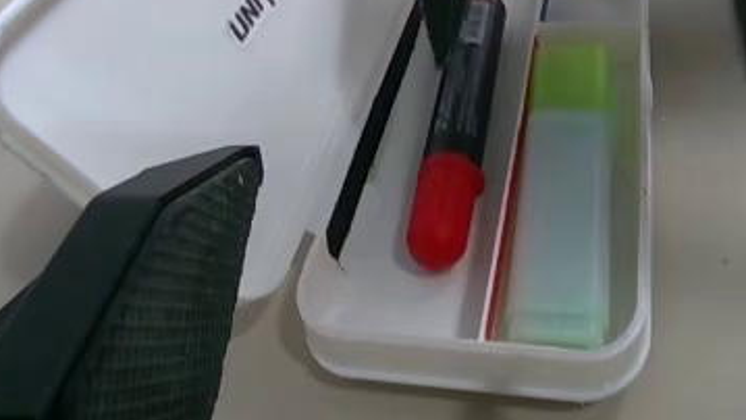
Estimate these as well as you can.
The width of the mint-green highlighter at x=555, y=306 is 24mm.
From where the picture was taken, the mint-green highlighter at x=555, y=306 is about 196mm away.
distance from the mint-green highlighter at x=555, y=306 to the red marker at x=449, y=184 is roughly 46mm
